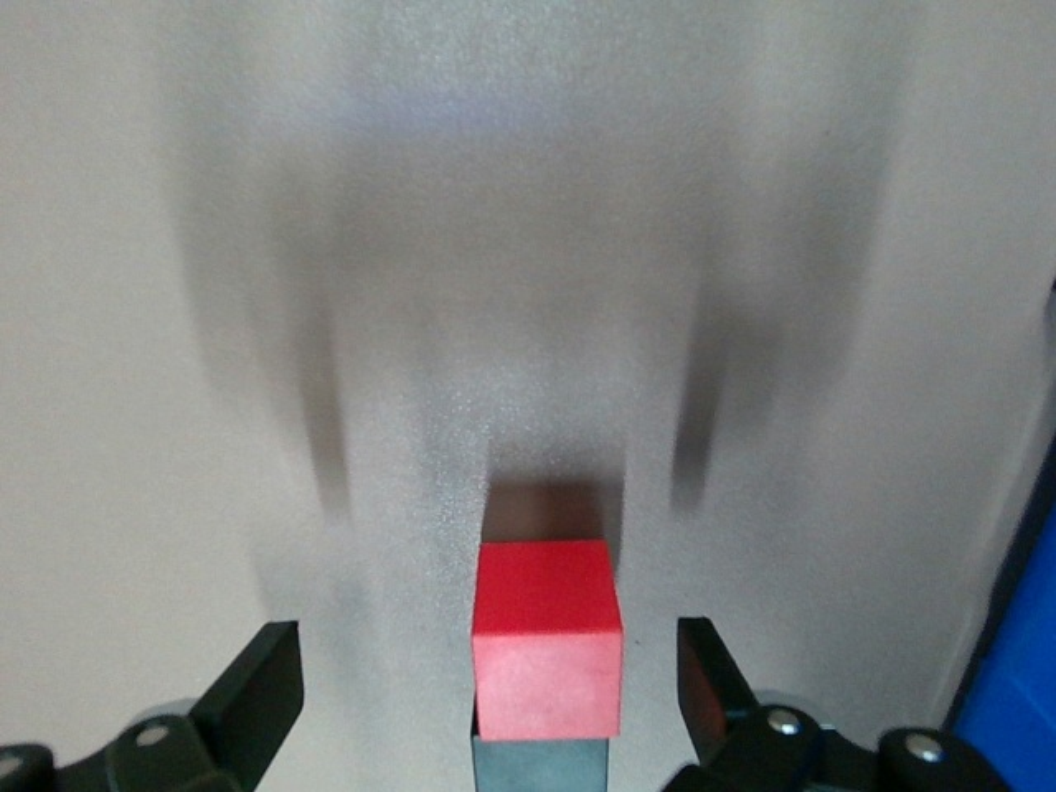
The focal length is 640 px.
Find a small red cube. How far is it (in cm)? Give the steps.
Position in the image: (546, 655)
Endpoints: (547, 538), (547, 740)
Span in pixels = 740 - 538 = 202 px
True span ≈ 4.8 cm
Distance from the camera = focal length × true span / span in pixels = 640 × 4.8 / 202 = 15.2 cm
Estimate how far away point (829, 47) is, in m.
0.13
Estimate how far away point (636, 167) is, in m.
0.14
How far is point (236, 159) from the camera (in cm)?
13.6
